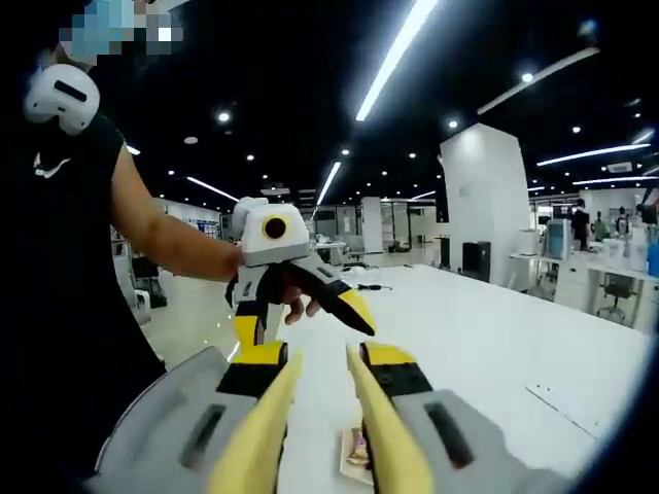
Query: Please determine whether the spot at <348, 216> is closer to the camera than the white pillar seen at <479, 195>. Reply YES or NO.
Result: NO
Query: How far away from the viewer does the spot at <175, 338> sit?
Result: 7 ft
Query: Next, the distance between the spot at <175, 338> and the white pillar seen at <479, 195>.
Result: 15 ft
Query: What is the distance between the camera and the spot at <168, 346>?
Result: 6 ft
